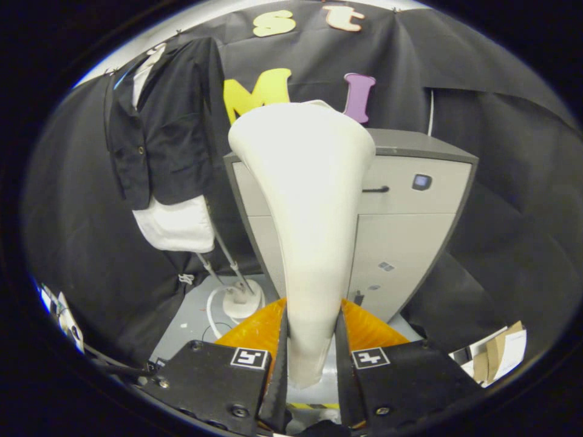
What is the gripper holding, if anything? A smooth, off-white object with a flared top.
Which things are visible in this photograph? A pale flared object, a grey cabinet, a dark jacket, a white cloth, colourful letters, black draped fabric and a gripper are visible.
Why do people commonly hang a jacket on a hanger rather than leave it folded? Hanging a jacket helps it to keep its shape and avoid creases.
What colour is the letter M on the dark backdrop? Yellow.
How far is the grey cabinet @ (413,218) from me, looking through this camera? 367mm
